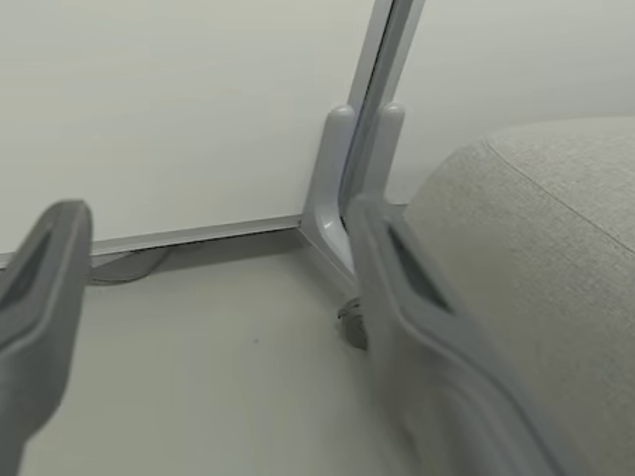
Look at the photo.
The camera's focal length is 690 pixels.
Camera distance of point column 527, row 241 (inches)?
That's 21.7 inches.
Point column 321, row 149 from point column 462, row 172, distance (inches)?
They're about 11.4 inches apart.
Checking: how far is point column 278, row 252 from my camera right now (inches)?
I'd estimate 38.6 inches.
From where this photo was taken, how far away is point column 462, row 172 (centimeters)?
Around 62.5 centimeters.
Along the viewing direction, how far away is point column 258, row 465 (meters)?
About 0.691 meters from the camera.
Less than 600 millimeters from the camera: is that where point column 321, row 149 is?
No.
